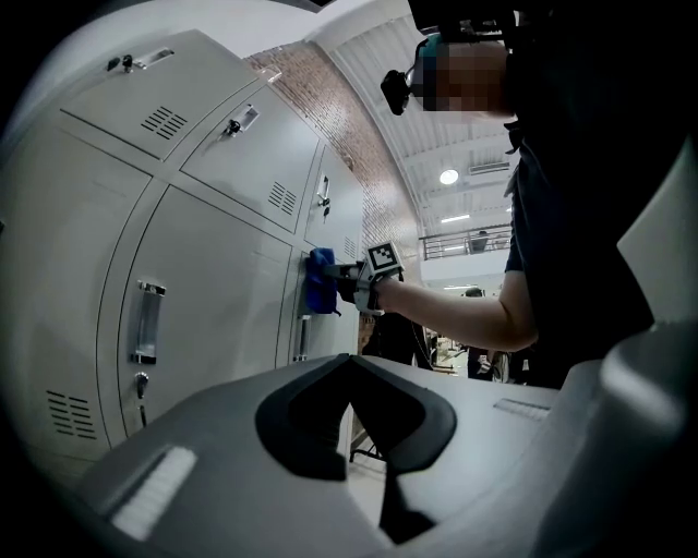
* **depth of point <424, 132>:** 2.948 meters.
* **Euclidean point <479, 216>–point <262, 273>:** 6.315 meters.
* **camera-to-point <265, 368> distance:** 0.268 meters.
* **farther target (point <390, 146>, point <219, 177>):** Point <390, 146>.
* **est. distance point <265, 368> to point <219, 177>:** 0.361 meters.
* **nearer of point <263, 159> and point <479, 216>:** Point <263, 159>.
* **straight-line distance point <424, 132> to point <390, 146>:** 0.918 meters.
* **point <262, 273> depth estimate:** 0.290 meters.
